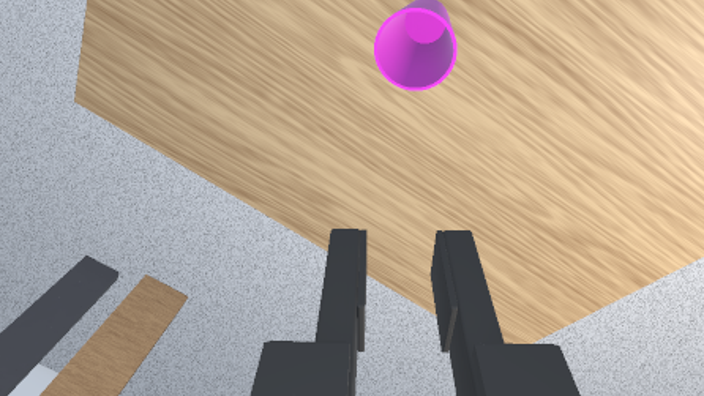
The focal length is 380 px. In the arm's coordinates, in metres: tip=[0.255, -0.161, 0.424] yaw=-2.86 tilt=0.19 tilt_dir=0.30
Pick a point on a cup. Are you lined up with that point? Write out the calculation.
Cup: at (417, 46)
Going straight down, the gripper lands at: (444, 24)
Error right in the image: about -0.025 m
Error up in the image: about -0.023 m
Image right, in the arm's axes = (cos(yaw), sin(yaw)) = (cos(-2.86), sin(-2.86)) = (-0.961, -0.278)
Image up, in the arm's axes = (-sin(yaw), cos(yaw)) = (0.278, -0.961)
Move = error right * image right + error up * image up = -0.025 * (-0.961, -0.278) + (-0.023) * (0.278, -0.961) = (0.018, 0.029) m
New position = tip + move = (0.255, -0.161) + (0.018, 0.029) = (0.273, -0.132) m
Distance to move = sqrt(0.018^2 + 0.029^2) = 0.034 m
Lined up (within 0.02 m)? 0.034 >= 0.02, so no
